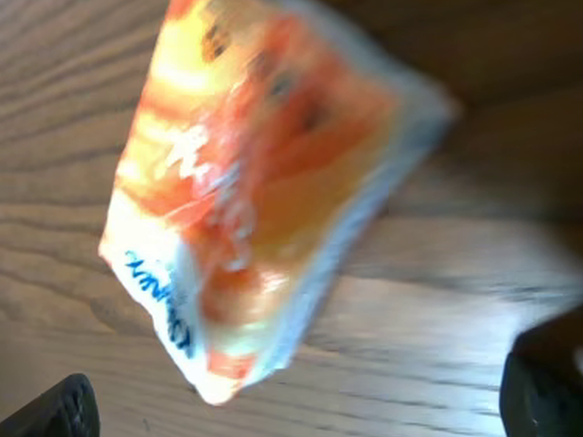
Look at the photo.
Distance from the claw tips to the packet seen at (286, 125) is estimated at 5.3 centimetres.
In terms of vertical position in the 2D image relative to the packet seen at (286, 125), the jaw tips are further down.
